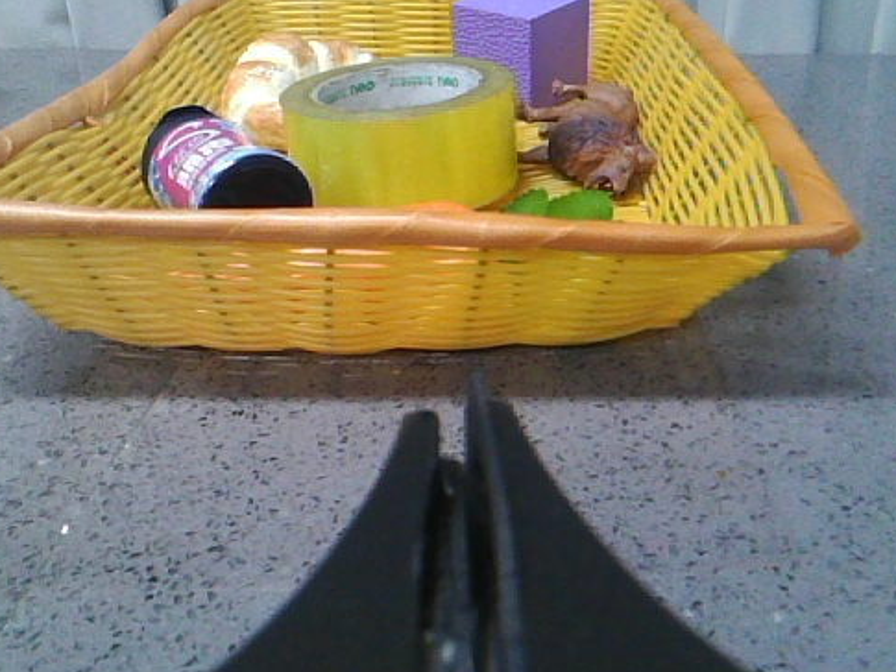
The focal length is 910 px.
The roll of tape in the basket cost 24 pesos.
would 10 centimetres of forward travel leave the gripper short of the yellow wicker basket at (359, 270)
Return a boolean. True
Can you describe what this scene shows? A yellow woven basket with an orange-brown rim sits on a speckled grey surface, holding a roll of tape, a purple block, a bread-like item, a dark-capped container and a brown item shaped like a roast bird. The dark fingers of a gripper reach in from the bottom of the view.
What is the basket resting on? A speckled grey surface
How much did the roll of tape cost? The roll of tape cost 24 pesos.
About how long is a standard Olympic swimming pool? A standard Olympic swimming pool is 50 metres long.
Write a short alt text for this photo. A robot gripper points toward a yellow basket of assorted items on a speckled grey surface.
